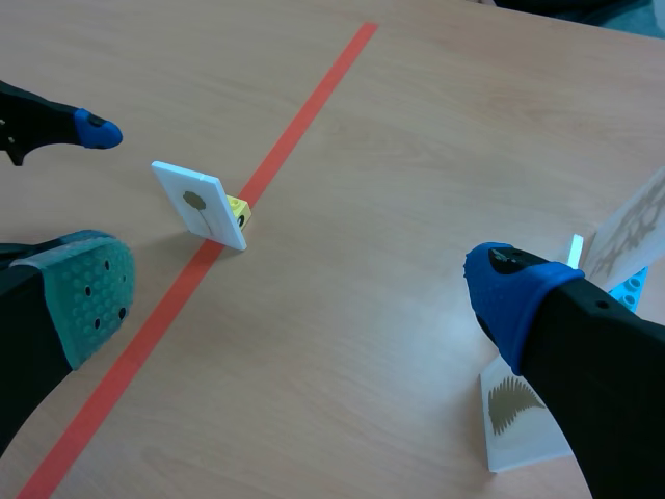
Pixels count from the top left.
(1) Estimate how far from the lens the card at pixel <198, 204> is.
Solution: Depth: 12.3 inches.
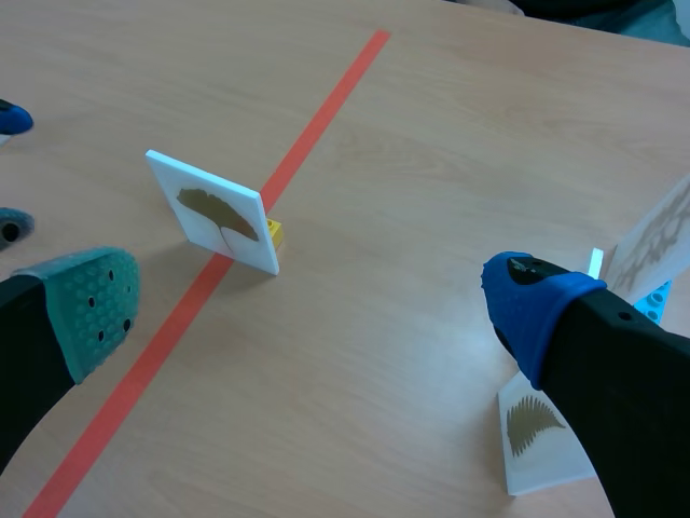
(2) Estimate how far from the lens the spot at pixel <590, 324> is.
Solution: Depth: 3.1 inches.
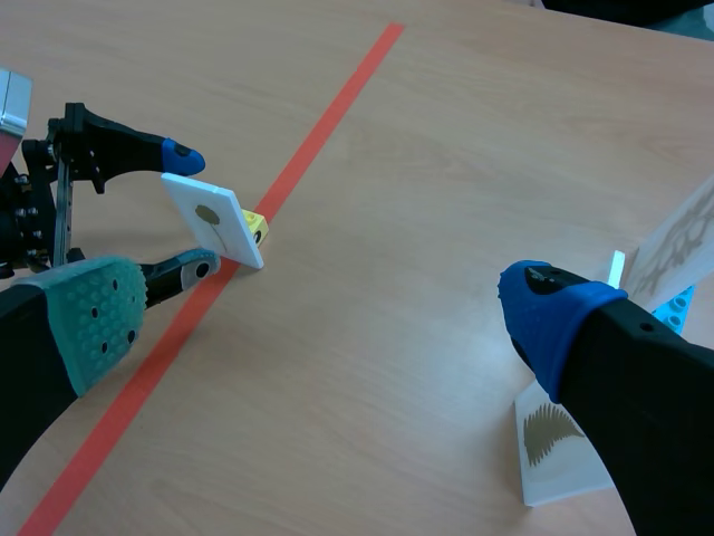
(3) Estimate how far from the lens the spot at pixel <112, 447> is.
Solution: Depth: 11.6 inches.
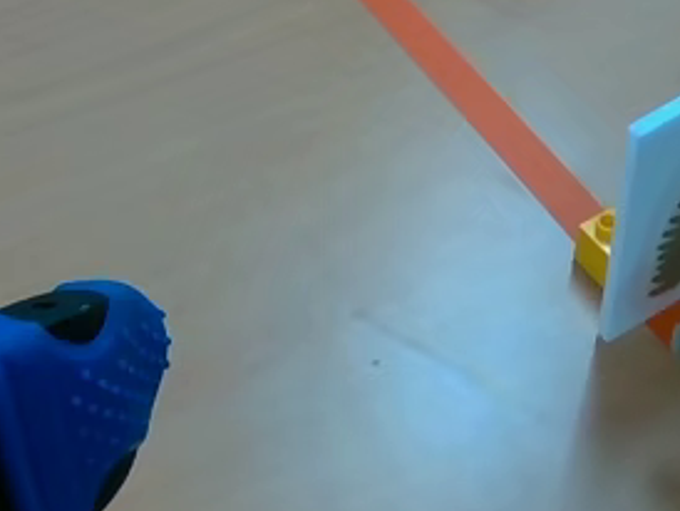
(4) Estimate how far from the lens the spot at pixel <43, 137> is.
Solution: Depth: 16.3 inches.
